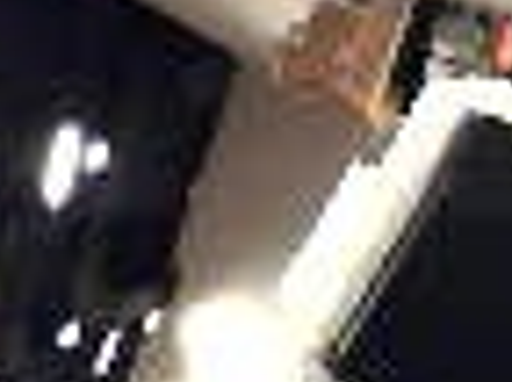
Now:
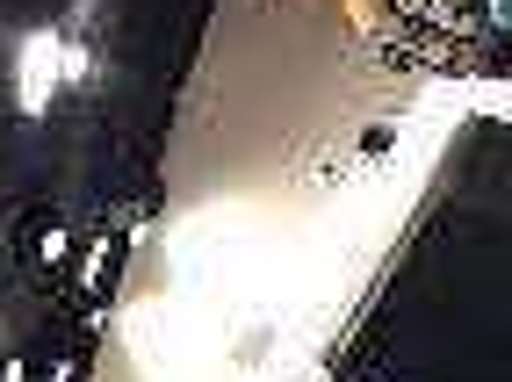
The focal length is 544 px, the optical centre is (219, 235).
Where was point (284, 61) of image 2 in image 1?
[303, 161]
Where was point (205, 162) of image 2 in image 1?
[220, 254]
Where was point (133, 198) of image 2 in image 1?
[148, 286]
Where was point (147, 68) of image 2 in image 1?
[164, 161]
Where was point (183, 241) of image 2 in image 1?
[197, 332]
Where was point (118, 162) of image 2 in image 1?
[135, 252]
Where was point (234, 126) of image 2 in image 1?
[249, 221]
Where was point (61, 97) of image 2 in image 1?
[80, 186]
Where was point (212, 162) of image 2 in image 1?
[227, 254]
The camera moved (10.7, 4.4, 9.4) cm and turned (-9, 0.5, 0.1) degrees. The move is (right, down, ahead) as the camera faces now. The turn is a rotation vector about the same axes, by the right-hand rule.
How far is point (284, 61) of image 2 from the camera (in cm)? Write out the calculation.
In image 1: (303, 161)
Lens distortion: too large to triangulate
Estimated depth ≈ 588.3 cm
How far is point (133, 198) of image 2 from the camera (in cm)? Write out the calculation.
In image 1: (148, 286)
Lens distortion: small
With the camera's turn undone = (148, 286) rotated by (9, -0.5, -0.1) degrees = (143, 200)
Shift in x = 143 − 133 = 10 px
Pixels from centre = 143 − 219 = -76 px
Depth = (focal length × move right − pixels from centre × move ahead) / shift = (544 × 10.7 − (-76) × 9.4) / 10 = (5820.8 − (-714.4)) / 10 = 6535.2 / 10 = 653.5 cm
